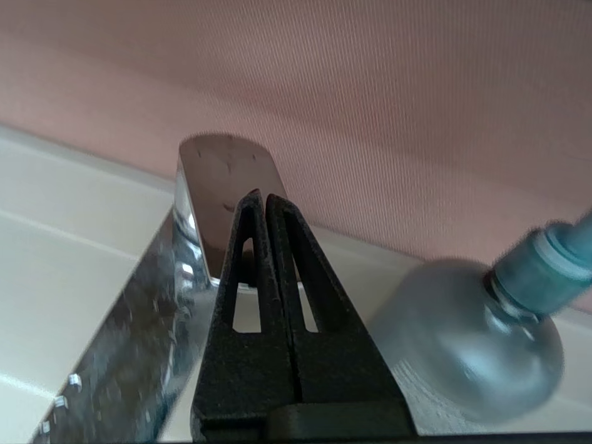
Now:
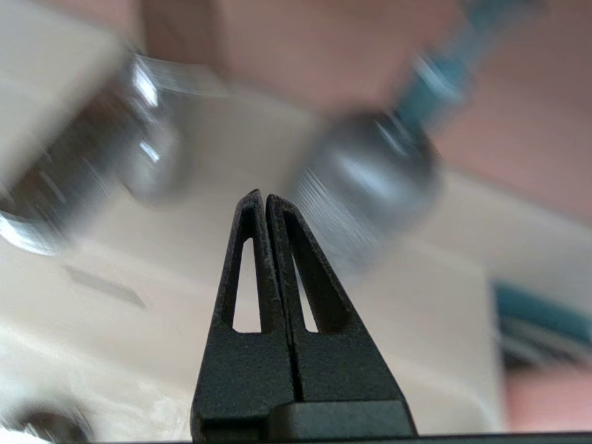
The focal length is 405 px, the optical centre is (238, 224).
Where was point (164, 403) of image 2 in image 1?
out of view
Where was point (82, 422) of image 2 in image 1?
out of view
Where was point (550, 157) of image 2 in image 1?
out of view
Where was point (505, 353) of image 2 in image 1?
out of view
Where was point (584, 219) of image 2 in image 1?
out of view
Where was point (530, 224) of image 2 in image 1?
out of view
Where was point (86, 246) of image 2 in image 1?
hidden
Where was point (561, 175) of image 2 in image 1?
out of view
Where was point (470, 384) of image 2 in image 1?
out of view
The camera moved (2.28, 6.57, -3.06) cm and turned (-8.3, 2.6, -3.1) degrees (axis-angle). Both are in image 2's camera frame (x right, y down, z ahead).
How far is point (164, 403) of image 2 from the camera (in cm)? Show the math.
In image 1: out of view, so can't triangulate
Estimated depth: about 33.2 cm
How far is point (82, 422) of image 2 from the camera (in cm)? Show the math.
In image 1: out of view, so can't triangulate
Estimated depth: about 31.9 cm
